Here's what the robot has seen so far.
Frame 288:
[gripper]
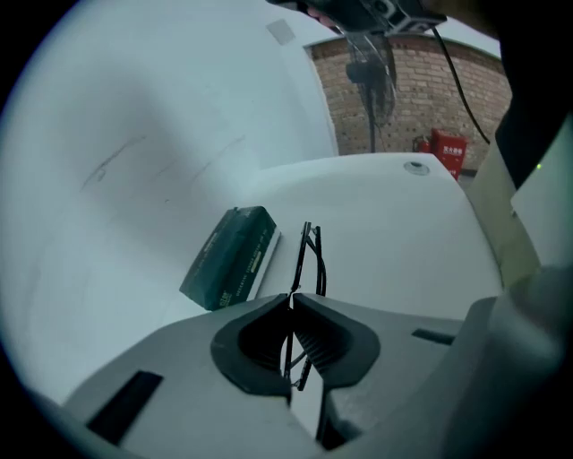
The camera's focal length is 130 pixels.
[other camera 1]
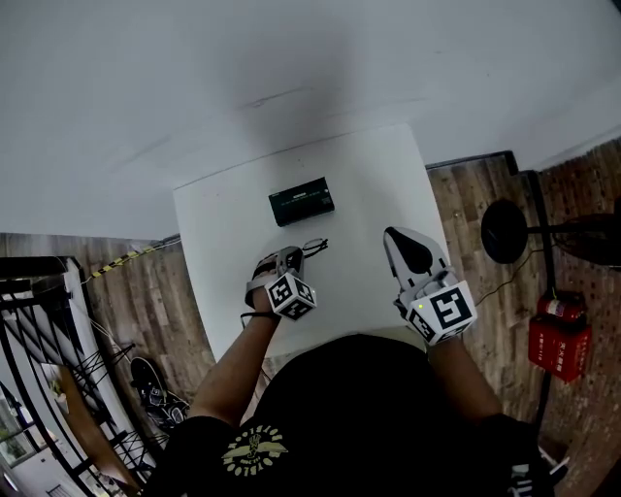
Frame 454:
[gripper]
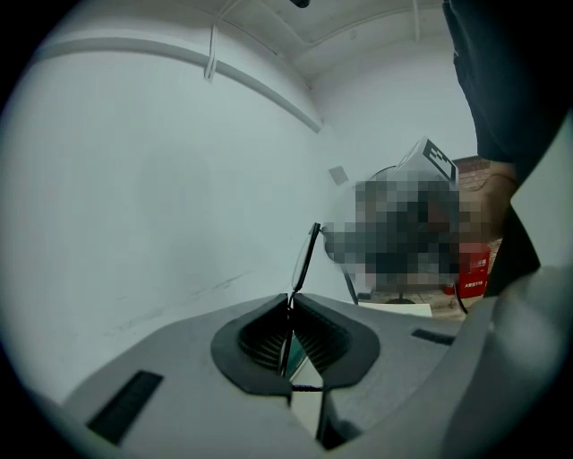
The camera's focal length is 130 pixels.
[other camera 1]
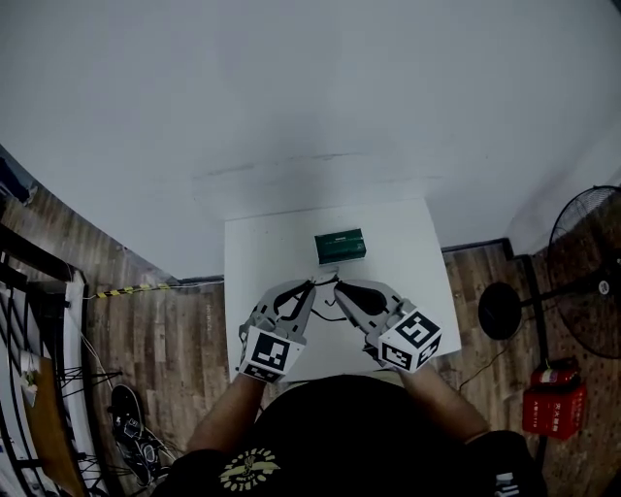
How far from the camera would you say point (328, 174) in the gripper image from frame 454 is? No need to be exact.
133 cm

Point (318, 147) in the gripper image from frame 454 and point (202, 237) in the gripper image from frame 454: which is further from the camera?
point (318, 147) in the gripper image from frame 454

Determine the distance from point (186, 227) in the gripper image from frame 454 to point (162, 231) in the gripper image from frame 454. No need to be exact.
7 cm

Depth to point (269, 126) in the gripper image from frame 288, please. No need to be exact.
55 cm

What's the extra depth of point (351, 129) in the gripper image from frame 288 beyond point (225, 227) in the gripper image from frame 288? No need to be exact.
98 cm

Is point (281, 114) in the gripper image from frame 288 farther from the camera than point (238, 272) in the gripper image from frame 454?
yep

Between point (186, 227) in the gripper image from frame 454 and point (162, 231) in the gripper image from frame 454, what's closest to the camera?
point (162, 231) in the gripper image from frame 454

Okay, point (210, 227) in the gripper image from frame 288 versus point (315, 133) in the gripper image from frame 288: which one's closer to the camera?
point (210, 227) in the gripper image from frame 288

